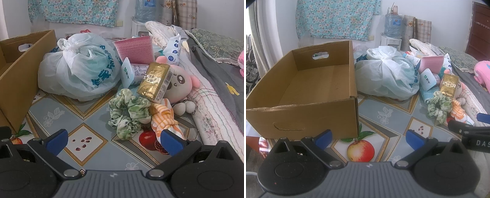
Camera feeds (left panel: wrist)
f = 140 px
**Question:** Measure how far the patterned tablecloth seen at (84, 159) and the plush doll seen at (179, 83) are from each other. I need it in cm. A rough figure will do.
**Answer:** around 23 cm

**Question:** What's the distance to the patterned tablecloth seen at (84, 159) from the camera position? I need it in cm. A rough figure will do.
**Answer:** around 22 cm

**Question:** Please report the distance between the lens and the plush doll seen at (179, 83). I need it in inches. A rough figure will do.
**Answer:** around 11 in

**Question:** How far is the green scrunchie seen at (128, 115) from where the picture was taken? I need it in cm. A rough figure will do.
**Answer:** around 27 cm

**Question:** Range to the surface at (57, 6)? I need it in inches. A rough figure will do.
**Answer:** around 56 in

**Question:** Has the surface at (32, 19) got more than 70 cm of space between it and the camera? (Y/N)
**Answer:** Y

